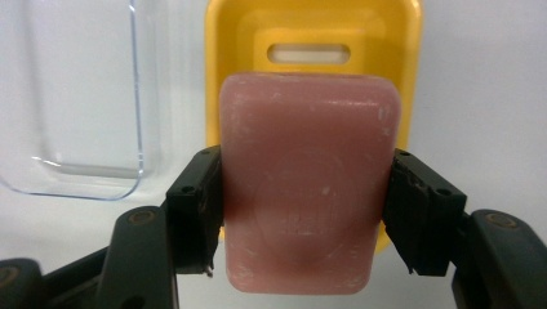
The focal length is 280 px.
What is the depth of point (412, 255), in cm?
7.1
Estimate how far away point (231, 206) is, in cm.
8.0
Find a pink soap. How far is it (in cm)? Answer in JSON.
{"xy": [308, 124], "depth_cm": 6.9}
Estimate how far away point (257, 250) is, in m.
0.08
